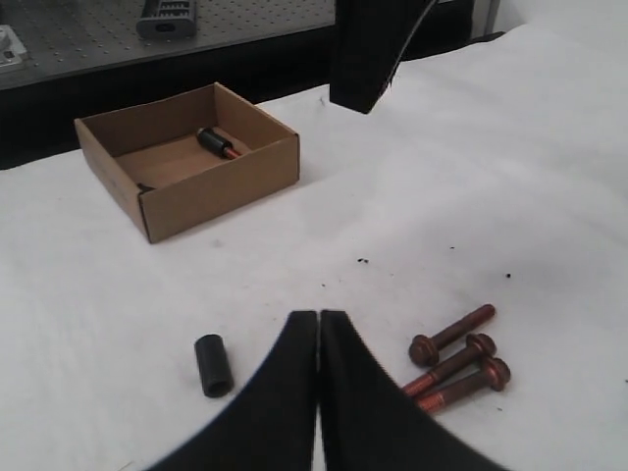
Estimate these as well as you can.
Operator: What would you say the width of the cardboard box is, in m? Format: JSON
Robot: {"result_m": 0.162}
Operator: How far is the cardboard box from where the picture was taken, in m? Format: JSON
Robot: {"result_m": 0.397}
